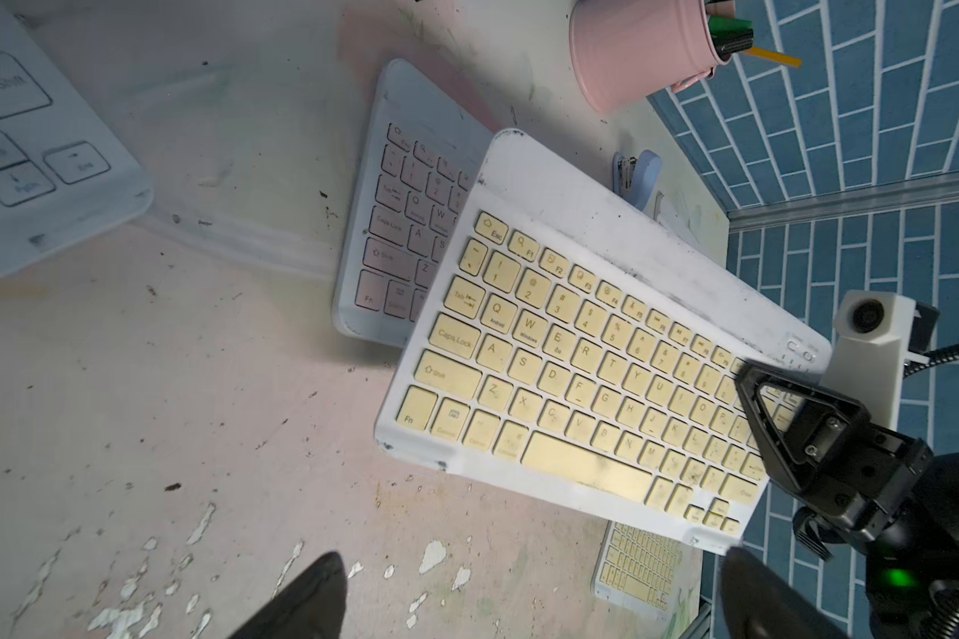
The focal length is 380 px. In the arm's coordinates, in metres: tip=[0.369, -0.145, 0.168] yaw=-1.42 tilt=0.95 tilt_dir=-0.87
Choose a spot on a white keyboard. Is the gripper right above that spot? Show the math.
White keyboard: pixel (426, 145)
Going straight down, the gripper lands at: (302, 438)
Gap right in the image ≈ 0.068 m
Gap up in the image ≈ 0.158 m
Image right, in the arm's axes = (cos(yaw), sin(yaw)) = (cos(-1.42), sin(-1.42)) = (0.150, -0.989)
Image up, in the arm's axes = (-sin(yaw), cos(yaw)) = (0.989, 0.150)
Move = gap right · image right + gap up · image up = 0.068 · (0.150, -0.989) + 0.158 · (0.989, 0.150) = (0.166, -0.044) m
Target = tip + move = (0.369, -0.145) + (0.166, -0.044) = (0.535, -0.189) m
Distance to move = √(0.166² + (-0.044)²) = 0.172 m
Lined up (within 0.02 m)? 0.172 ≥ 0.02, so no
